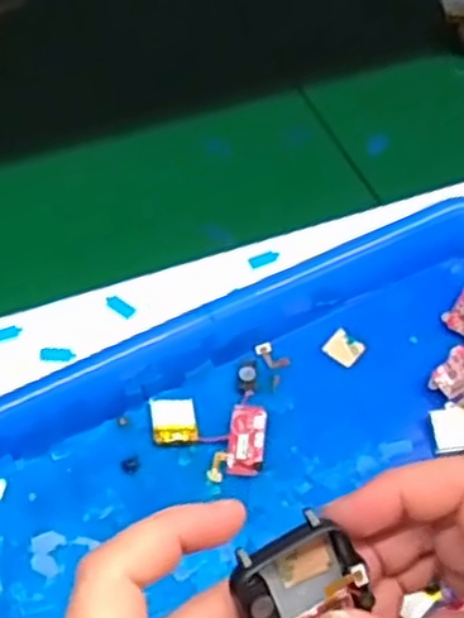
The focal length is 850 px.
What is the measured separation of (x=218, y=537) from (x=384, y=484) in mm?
52

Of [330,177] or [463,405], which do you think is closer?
[463,405]

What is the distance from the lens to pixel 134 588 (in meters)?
0.207

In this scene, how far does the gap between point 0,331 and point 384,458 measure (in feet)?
0.609

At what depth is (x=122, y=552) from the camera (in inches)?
8.20

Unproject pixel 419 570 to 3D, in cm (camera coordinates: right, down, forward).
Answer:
(5.9, 8.3, 26.7)

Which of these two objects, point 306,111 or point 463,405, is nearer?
point 463,405

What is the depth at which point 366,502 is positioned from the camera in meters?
0.244

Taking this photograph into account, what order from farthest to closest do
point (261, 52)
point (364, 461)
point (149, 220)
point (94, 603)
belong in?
point (261, 52)
point (149, 220)
point (364, 461)
point (94, 603)

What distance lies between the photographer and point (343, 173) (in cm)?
47.9

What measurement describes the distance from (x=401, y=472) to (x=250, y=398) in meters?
0.142

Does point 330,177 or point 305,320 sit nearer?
point 305,320

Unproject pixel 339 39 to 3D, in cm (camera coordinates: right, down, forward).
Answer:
(17.2, -43.5, 148.3)

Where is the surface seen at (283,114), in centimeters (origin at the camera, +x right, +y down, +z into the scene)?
(2.8, -10.7, 49.5)

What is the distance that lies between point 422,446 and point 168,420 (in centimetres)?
11.2

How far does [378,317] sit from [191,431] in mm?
110

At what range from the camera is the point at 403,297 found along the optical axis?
42.0cm

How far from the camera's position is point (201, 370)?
38.2cm

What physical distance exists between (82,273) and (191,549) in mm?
260

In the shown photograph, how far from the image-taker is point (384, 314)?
1.358 feet

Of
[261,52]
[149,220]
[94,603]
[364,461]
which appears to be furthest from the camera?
[261,52]

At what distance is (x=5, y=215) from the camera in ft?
1.496

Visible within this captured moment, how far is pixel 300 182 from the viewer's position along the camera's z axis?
0.471 m
